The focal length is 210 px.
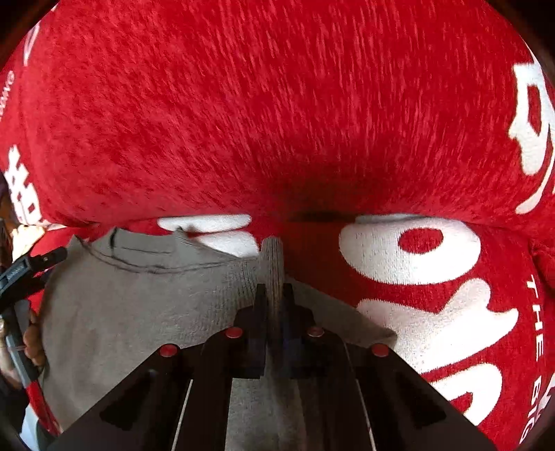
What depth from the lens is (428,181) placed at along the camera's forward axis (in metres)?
0.11

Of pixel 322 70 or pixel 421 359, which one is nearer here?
pixel 322 70

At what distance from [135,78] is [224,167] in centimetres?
8.0

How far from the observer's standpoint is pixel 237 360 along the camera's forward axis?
0.07 m

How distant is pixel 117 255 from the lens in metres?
0.20

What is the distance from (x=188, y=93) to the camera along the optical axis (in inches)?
3.23

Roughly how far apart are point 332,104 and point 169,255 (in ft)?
0.58

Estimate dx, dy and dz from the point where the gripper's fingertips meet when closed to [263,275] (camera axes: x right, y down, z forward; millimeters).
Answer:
(-8, -11, 17)

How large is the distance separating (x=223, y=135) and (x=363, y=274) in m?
0.12

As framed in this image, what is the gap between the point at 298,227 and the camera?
6.37 inches

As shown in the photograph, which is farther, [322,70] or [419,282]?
[419,282]

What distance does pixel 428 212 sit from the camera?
0.436ft

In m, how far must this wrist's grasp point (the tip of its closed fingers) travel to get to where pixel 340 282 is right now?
0.05

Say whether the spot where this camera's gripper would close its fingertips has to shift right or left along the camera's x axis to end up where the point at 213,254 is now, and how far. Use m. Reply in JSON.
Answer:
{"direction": "left", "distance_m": 0.049}

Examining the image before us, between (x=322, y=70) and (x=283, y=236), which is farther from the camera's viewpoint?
(x=283, y=236)

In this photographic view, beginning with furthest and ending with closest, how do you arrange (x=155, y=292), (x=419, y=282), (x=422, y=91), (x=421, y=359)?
(x=155, y=292), (x=419, y=282), (x=421, y=359), (x=422, y=91)

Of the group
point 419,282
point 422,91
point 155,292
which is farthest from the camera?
point 155,292

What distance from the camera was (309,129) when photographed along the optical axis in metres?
0.10

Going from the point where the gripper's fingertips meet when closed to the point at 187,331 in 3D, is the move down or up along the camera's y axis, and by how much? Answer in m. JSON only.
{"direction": "down", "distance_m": 0.032}

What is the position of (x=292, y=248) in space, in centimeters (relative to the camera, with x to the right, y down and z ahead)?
(1.5, 0.8, 15.7)

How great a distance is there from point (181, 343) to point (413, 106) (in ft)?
0.66

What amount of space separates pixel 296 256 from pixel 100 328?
205 millimetres

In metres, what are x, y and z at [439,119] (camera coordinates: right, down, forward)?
(0.082, -0.058, 0.069)

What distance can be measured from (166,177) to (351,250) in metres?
0.14

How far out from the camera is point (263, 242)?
0.16 metres

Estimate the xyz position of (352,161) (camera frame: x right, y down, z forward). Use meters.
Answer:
(0.044, -0.043, 0.109)

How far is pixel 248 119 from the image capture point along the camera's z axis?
9.5cm
